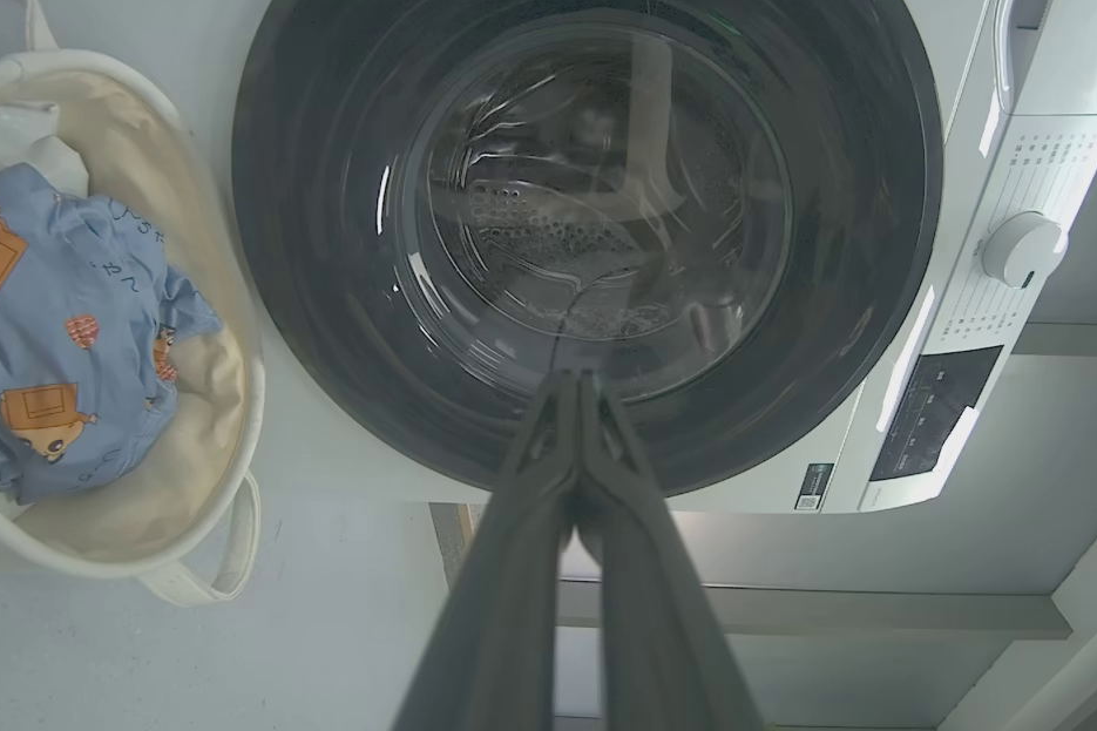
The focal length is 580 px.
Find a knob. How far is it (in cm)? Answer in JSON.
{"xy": [1020, 250], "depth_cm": 41.3}
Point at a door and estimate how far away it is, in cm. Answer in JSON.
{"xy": [594, 196], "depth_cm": 46.5}
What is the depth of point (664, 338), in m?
0.501
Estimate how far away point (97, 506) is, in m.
0.386
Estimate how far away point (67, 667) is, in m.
0.520
